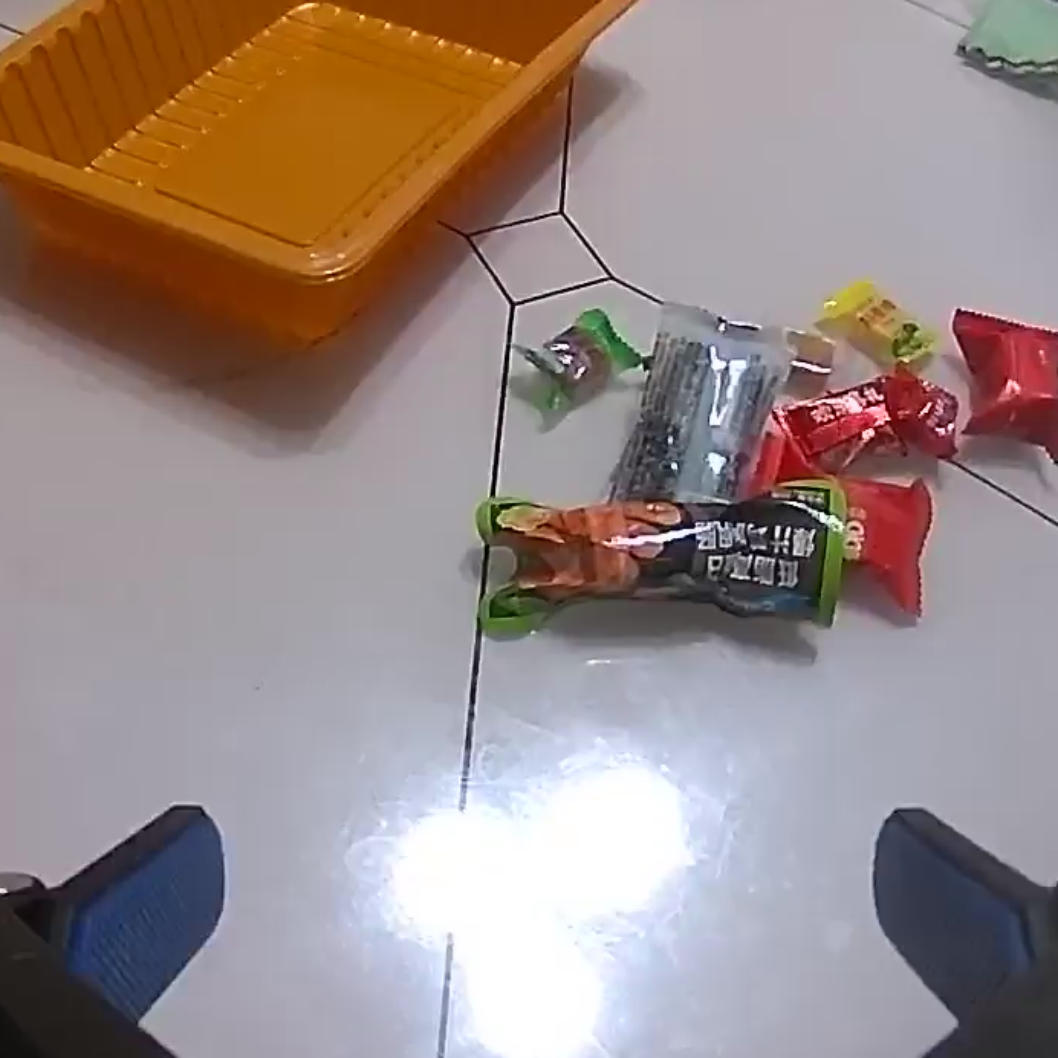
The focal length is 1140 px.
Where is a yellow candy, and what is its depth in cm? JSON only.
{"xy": [855, 306], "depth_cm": 44.8}
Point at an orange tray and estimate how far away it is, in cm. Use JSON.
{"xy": [253, 120], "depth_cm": 49.3}
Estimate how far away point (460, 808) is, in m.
0.326
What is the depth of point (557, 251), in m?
0.462
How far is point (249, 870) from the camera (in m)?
0.308
